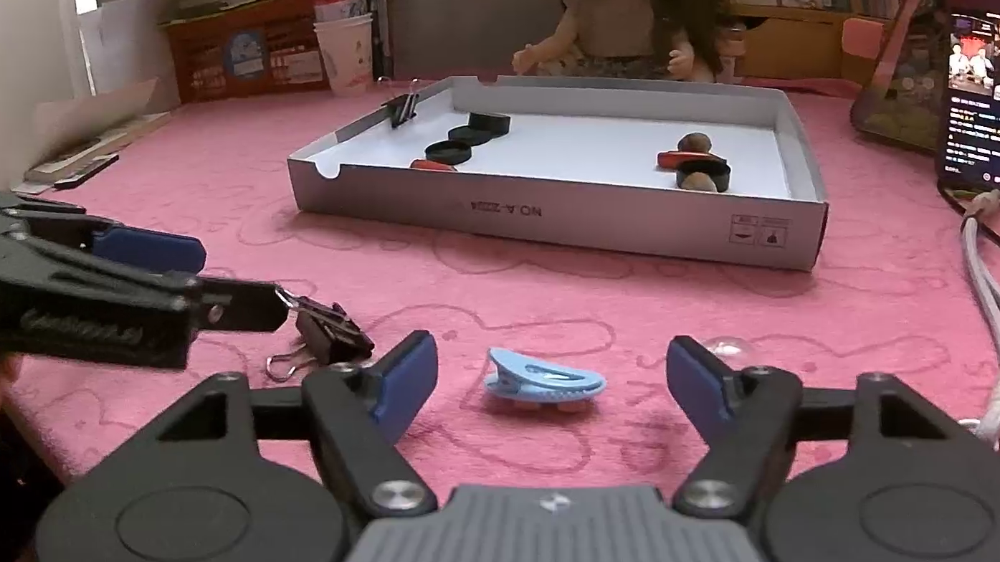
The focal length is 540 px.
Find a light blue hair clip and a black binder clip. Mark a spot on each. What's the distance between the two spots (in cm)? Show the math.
Light blue hair clip: pixel (543, 388), depth ≈ 16.4 cm
Black binder clip: pixel (327, 335), depth ≈ 17.4 cm
Offset in the image plane ≈ 7.8 cm
Depth offset = 17.4 - 16.4 = 1.0 cm
Straight-line distance = sqrt(offset in the image plane^2 + depth offset^2) = sqrt(7.8^2 + 1.0^2) = 7.9 cm
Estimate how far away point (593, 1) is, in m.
0.523
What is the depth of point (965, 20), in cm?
28.2
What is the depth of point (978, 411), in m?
0.140
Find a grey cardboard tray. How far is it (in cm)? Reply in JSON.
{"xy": [563, 225], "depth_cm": 25.8}
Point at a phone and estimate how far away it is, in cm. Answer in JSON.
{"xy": [990, 83], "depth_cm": 27.7}
